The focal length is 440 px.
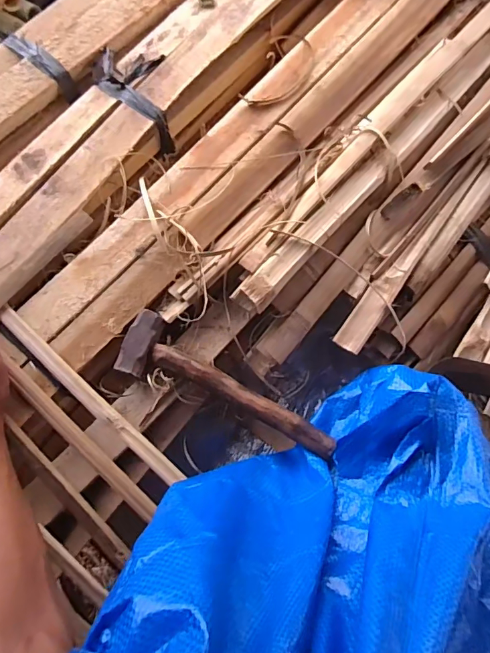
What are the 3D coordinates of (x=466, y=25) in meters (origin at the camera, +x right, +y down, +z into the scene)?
(0.298, -0.405, 0.593)

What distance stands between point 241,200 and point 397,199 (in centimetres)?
19.6

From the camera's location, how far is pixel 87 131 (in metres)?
0.56

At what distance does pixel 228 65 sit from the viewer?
61.0 cm

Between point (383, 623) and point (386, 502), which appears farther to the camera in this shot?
point (386, 502)

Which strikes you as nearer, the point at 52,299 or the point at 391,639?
the point at 391,639

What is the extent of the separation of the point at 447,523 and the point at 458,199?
0.40 m

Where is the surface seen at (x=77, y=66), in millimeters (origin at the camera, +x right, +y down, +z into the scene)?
(-214, -334, 566)

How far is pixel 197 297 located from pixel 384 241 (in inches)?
9.80

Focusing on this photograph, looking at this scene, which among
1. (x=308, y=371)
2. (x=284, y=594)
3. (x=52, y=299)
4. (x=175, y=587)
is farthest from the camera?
(x=308, y=371)

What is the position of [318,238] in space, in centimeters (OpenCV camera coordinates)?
(8.8, -10.6, 53.2)

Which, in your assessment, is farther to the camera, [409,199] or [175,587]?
[409,199]

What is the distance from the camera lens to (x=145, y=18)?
0.59 m

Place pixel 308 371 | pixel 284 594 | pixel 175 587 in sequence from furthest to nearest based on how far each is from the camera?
pixel 308 371 > pixel 284 594 > pixel 175 587

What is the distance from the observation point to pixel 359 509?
1.427 feet

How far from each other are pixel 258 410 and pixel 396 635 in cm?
25.2

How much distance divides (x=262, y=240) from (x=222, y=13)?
322 millimetres

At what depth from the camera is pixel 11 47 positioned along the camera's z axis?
56.0 cm

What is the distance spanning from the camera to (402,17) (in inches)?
23.06

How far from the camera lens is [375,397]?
48.3 centimetres

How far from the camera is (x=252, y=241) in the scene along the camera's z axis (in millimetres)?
538

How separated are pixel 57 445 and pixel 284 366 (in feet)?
1.05

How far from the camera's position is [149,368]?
52.8cm
